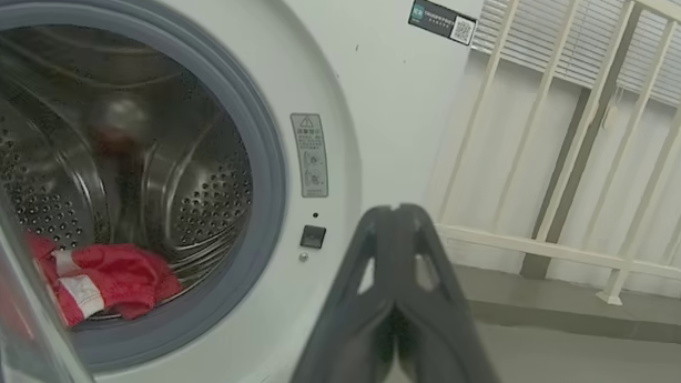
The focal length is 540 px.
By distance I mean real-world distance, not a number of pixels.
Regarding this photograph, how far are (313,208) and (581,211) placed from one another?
135.5 cm

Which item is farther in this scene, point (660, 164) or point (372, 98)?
point (660, 164)

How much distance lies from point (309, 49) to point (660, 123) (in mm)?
1500

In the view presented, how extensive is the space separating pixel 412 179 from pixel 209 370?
0.26m

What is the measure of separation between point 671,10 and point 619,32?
0.14 meters

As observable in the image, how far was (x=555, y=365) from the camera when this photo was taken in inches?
56.37

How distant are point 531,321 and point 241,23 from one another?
142.3 cm

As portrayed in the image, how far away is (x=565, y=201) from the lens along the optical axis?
1584 millimetres

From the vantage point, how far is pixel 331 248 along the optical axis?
50.1 centimetres

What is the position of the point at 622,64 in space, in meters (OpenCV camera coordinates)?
(0.809, -0.362, 1.468)

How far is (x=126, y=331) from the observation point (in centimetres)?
51.5

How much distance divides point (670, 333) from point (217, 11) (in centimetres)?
180.2

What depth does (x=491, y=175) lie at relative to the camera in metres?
1.56

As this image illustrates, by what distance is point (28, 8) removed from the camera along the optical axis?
41.7 cm

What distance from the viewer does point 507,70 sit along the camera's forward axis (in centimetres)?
145.2

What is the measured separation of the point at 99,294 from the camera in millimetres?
534

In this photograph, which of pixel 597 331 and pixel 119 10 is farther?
pixel 597 331

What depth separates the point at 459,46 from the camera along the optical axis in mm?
434

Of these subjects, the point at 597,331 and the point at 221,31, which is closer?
the point at 221,31

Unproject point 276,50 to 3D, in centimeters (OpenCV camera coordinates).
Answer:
(-5.0, -11.2, 43.4)

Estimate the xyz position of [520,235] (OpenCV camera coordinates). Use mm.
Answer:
(558, 139, 1636)
